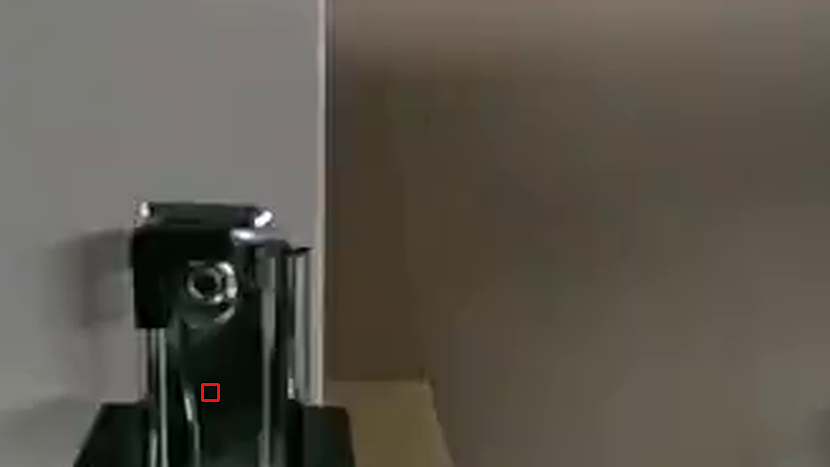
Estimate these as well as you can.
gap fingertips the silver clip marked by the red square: 1.8 cm.
